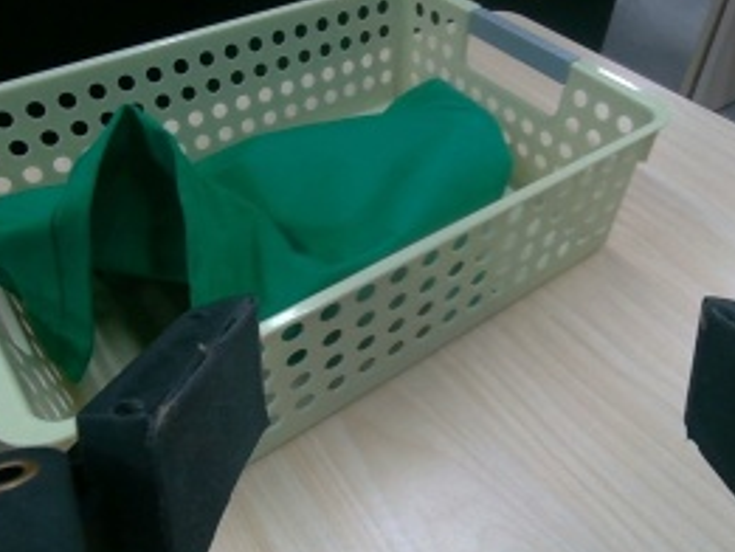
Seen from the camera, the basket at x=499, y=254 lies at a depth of 10.4 in.
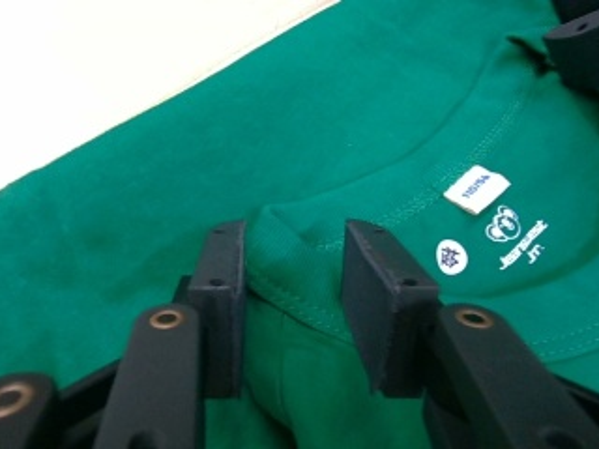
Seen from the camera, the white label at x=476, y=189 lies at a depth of 5.2 in.
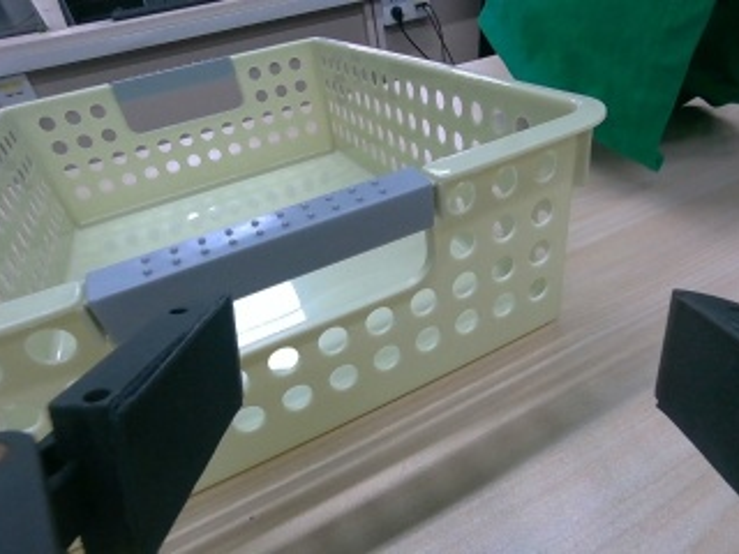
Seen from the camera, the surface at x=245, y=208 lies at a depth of 13.2 in.
